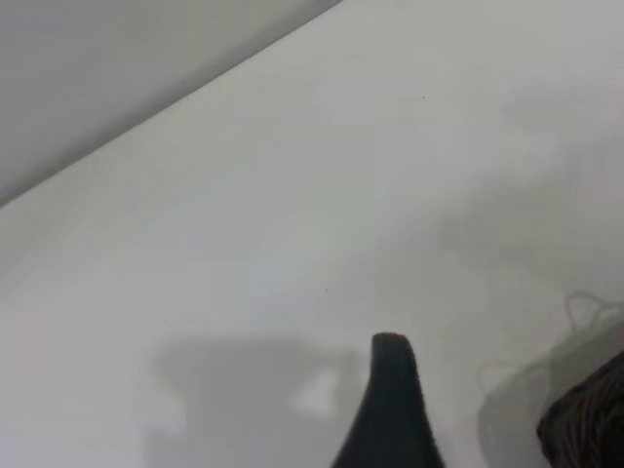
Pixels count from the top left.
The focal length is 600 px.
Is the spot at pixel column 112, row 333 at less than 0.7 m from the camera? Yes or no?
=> yes
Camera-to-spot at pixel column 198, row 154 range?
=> 0.407 m
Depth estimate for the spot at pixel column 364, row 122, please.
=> 0.410 m
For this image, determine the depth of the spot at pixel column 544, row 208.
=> 0.384 m
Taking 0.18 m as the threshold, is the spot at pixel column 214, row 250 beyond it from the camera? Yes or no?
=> yes
